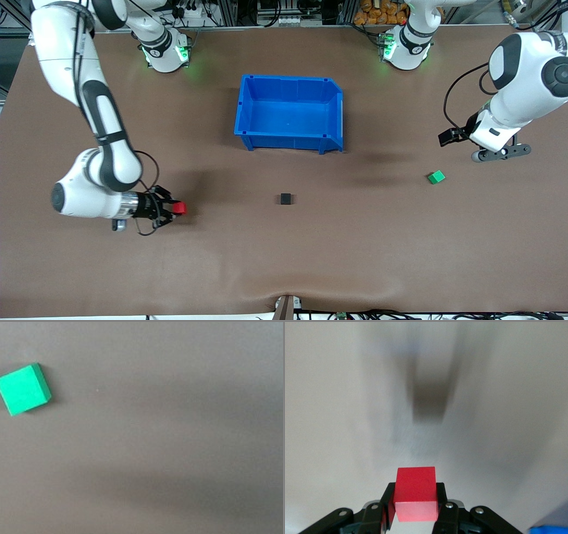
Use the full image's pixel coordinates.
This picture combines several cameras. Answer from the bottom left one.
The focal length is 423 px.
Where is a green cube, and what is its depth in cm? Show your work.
Pixel: (23, 388)
Opposite edges: (2, 398), (46, 380)
Size in pixels = √((46 - 2)² + (398 - 380)²) = 48 px
Actual size ≈ 4.0 cm
Depth = focal length · actual size / size in pixels = 423 · 4.0 / 48 = 35.2 cm
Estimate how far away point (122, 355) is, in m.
0.38
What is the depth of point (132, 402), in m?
0.38
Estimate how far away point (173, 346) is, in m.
0.37
